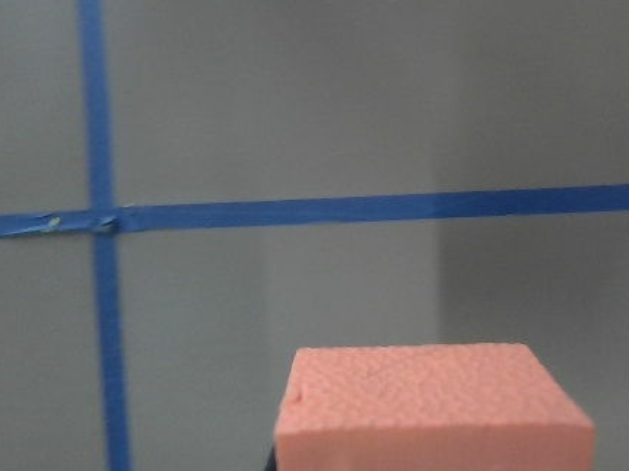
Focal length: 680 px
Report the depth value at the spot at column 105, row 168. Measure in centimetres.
That's 27 centimetres.

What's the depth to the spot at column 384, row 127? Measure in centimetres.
Its depth is about 26 centimetres.

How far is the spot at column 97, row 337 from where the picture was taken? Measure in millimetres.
It's 277 millimetres away.

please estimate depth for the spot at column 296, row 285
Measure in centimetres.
Looks like 27 centimetres.

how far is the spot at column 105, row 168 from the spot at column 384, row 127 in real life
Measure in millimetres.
Best guess: 111 millimetres.

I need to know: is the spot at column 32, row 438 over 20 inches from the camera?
No

